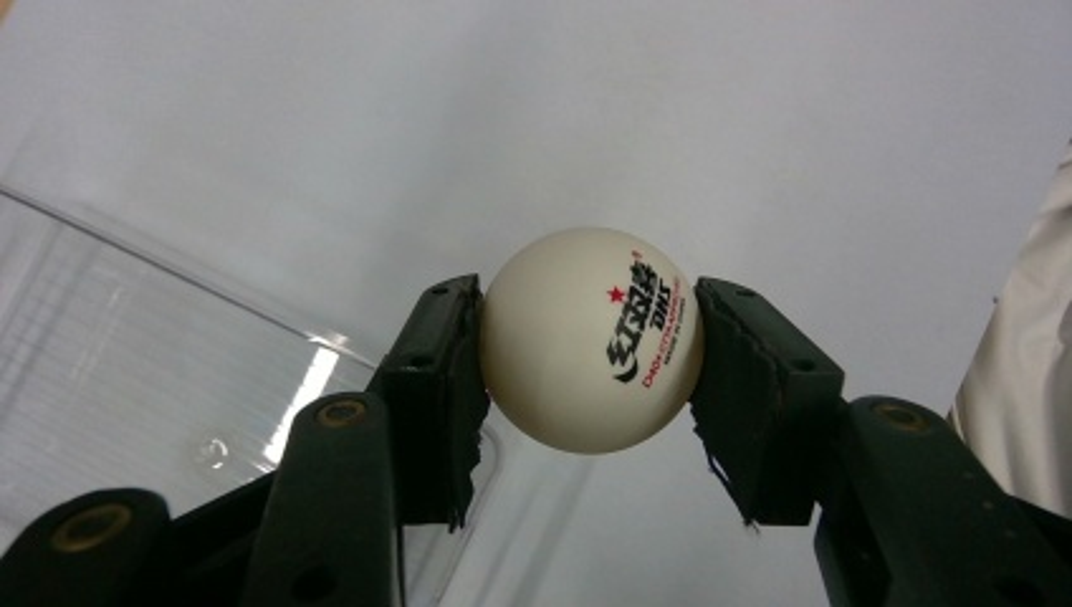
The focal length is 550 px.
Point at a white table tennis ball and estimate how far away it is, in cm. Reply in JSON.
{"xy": [590, 317], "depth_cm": 8.5}
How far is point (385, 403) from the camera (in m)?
0.074
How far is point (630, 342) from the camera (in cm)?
8.5
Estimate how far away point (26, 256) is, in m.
0.271
